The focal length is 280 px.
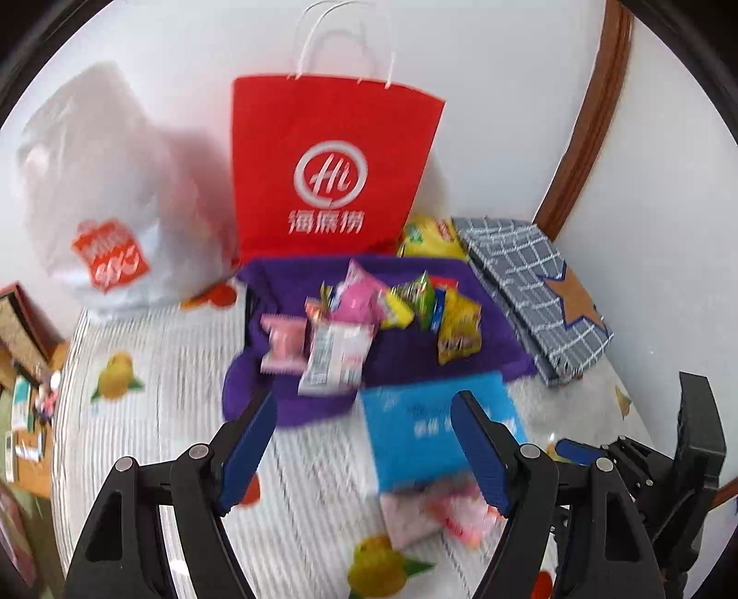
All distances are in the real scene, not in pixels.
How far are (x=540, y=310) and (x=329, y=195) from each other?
0.37m

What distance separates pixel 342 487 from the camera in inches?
8.75

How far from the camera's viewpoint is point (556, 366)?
31.7 centimetres

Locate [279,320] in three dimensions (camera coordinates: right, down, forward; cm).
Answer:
(-9.2, 0.1, 30.0)

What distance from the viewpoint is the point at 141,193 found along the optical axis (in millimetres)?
187

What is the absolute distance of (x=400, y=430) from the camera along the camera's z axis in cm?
21.0

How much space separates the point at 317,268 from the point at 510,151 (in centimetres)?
44.9

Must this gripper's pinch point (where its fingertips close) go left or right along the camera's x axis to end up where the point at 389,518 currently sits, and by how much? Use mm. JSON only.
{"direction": "right", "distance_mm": 22}

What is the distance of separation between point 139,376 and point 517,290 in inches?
20.24

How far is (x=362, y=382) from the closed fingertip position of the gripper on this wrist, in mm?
146

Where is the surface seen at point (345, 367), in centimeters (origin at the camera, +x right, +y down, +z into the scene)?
(-1.7, 4.6, 26.6)

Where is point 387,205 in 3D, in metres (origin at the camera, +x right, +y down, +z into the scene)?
(0.030, -0.146, 0.343)

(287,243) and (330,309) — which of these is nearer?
(330,309)

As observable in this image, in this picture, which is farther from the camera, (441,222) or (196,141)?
(441,222)

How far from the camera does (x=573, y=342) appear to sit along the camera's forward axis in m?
0.38

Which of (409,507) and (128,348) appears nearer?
(409,507)

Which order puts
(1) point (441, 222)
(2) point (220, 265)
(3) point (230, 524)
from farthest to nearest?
1. (1) point (441, 222)
2. (2) point (220, 265)
3. (3) point (230, 524)

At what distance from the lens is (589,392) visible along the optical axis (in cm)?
33.7

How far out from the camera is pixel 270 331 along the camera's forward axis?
0.944ft

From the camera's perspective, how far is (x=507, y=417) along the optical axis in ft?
0.76

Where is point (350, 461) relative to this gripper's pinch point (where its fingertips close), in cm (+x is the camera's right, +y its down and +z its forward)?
(-1.2, 9.7, 11.0)

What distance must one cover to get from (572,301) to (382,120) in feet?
1.52

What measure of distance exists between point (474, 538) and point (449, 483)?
6.5cm

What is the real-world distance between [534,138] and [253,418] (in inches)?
25.85

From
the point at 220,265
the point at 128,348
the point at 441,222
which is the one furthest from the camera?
the point at 441,222

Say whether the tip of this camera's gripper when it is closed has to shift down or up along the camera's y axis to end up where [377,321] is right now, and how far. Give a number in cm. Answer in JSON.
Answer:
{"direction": "up", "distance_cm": 3.3}

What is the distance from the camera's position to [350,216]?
0.34 metres
